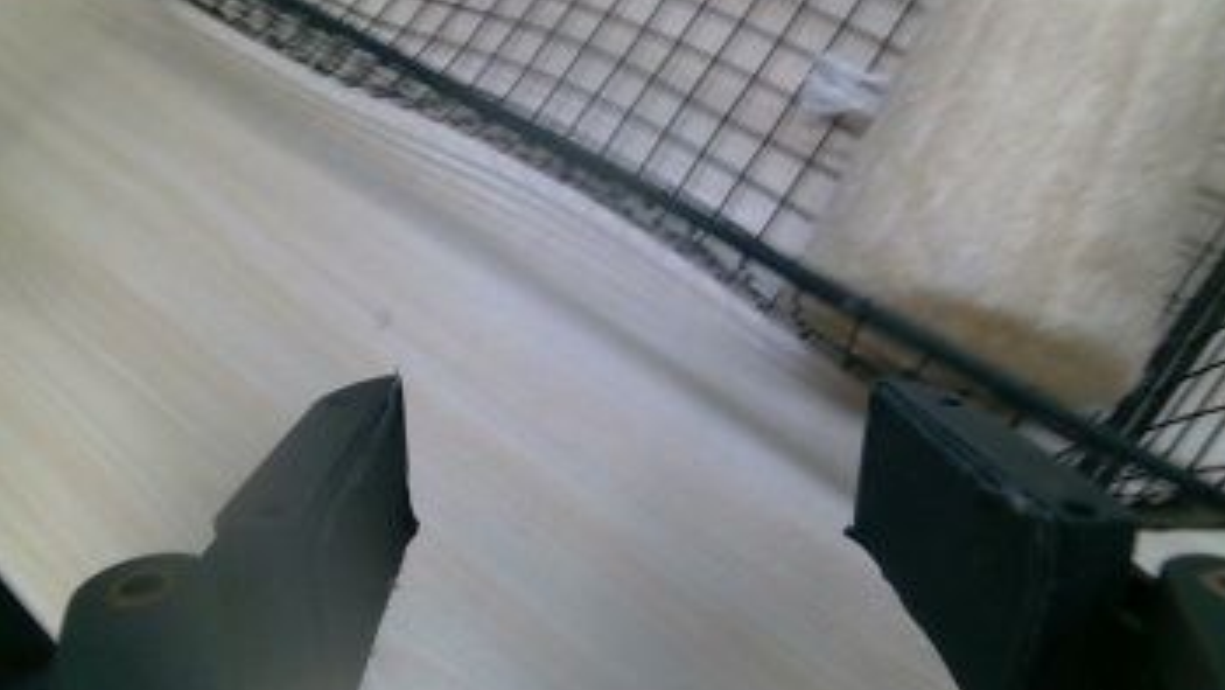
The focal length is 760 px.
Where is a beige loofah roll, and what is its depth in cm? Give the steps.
Pixel: (1006, 215)
Opposite edges: (910, 57), (1189, 203)
Apparent size = √((1189 - 910)² + (203 - 57)²) = 315 px
Physical size ≈ 5.4 cm
Distance from the camera = focal length × physical size / apparent size = 760 × 5.4 / 315 = 13.0 cm
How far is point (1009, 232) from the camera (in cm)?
12.5
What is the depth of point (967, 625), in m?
0.08
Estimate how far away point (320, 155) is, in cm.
25.7
